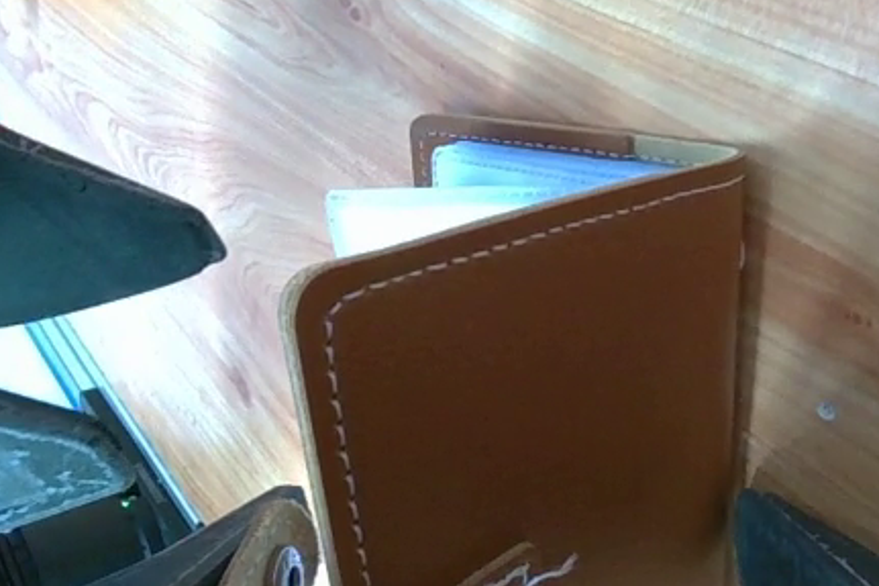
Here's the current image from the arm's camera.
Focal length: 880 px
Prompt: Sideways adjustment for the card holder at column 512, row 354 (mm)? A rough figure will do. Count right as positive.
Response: +3

